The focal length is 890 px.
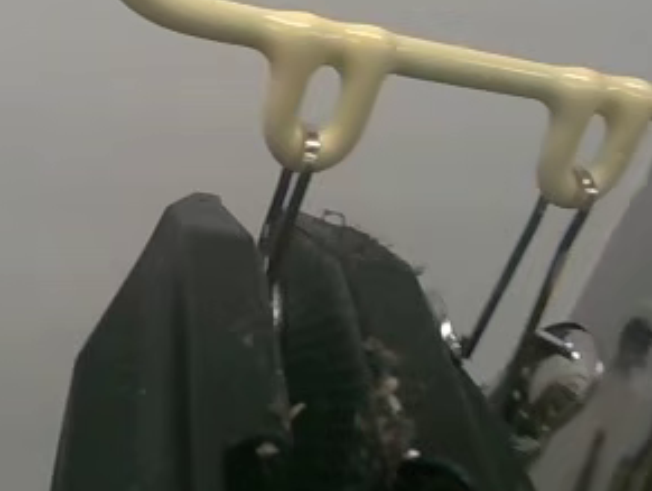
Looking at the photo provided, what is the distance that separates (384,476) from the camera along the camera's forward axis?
6.8 cm

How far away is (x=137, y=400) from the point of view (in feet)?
0.22

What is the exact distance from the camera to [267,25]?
113mm

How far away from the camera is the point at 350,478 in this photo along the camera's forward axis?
6.9 cm

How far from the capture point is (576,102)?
0.14 m

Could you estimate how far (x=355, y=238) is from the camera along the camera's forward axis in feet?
0.30

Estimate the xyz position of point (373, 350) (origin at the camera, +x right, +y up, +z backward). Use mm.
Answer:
(4, -8, -74)

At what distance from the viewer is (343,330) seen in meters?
0.08

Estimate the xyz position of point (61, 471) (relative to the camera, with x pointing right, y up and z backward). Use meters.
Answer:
(-0.021, -0.018, -0.068)

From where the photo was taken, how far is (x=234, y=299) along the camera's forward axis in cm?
7.5

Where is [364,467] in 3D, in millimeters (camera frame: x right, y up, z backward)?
(3, -16, -68)

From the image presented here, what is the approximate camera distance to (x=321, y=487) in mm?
71
